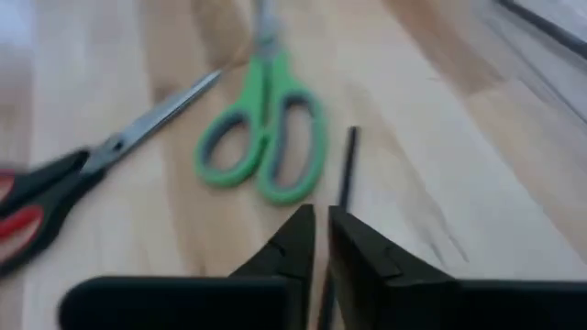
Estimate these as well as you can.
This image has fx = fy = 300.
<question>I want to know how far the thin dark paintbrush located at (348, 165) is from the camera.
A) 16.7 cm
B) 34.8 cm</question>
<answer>A</answer>
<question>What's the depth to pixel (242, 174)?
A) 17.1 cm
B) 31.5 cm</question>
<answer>A</answer>
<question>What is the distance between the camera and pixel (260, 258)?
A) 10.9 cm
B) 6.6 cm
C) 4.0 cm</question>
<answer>B</answer>
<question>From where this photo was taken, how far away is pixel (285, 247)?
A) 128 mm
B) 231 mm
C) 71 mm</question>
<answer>C</answer>
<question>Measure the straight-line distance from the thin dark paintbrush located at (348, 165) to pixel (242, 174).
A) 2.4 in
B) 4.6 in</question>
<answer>A</answer>
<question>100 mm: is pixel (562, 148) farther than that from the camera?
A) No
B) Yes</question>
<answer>B</answer>
